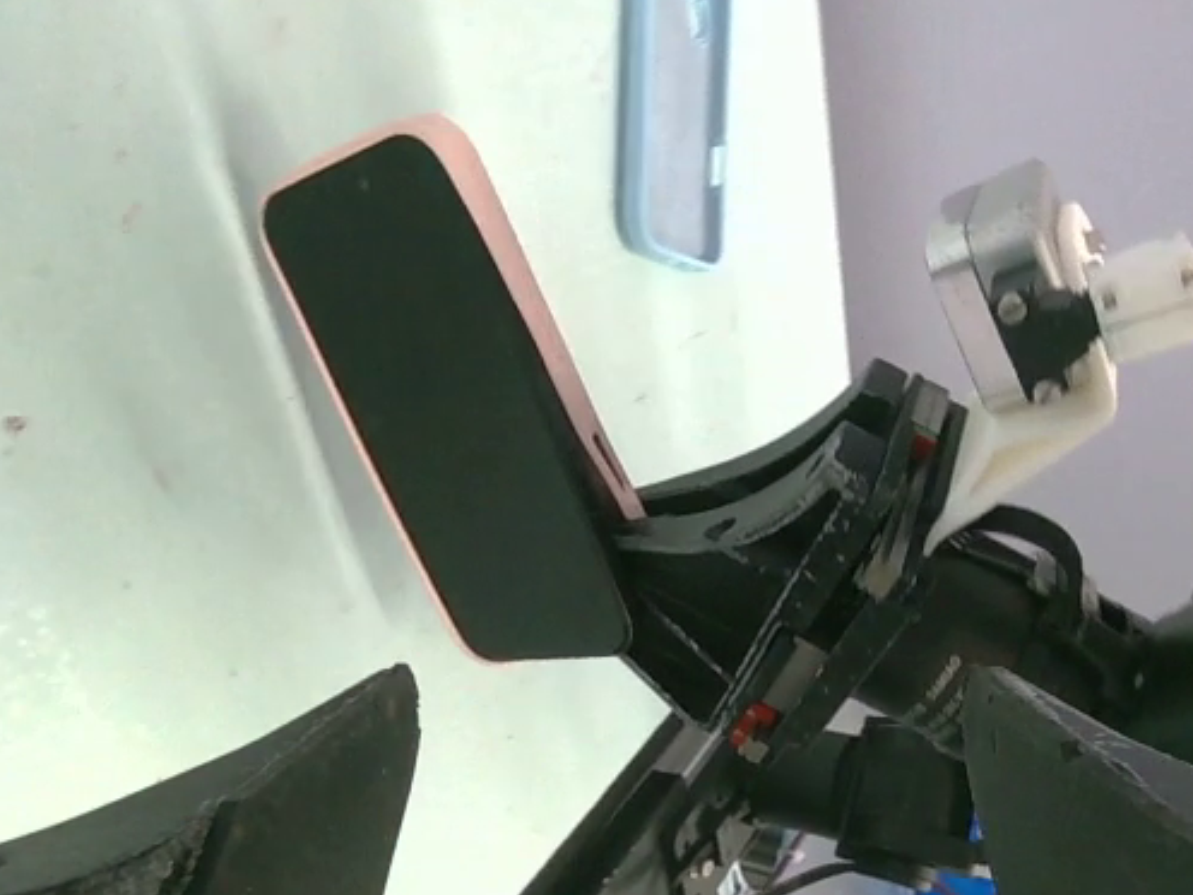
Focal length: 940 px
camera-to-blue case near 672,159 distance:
0.434m
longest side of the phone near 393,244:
0.147m
